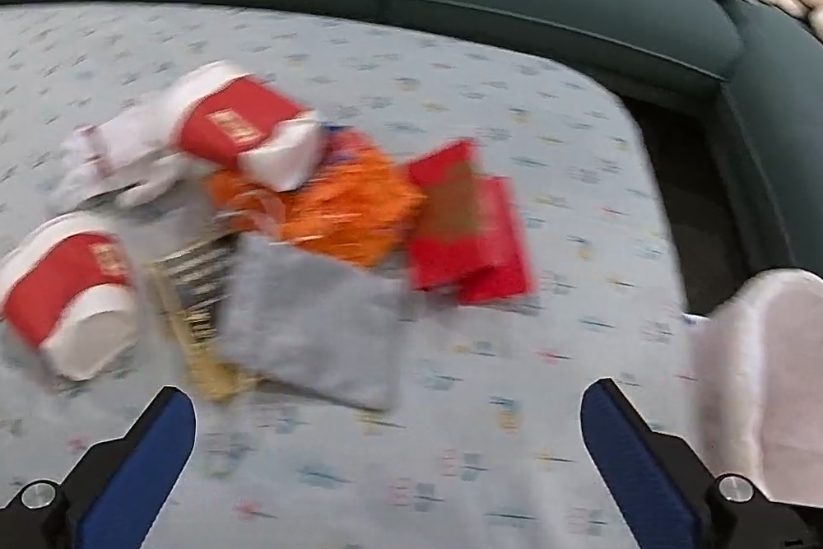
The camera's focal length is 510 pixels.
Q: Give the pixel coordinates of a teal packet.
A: I don't see the teal packet anywhere in the frame.
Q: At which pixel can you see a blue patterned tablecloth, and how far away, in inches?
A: (382, 530), 8.6 inches
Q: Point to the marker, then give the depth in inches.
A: I'd need a view that shows the marker, and this one doesn't.
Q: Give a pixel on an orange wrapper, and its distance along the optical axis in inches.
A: (332, 200), 10.8 inches
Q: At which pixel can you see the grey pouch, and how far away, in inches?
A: (313, 316), 10.3 inches
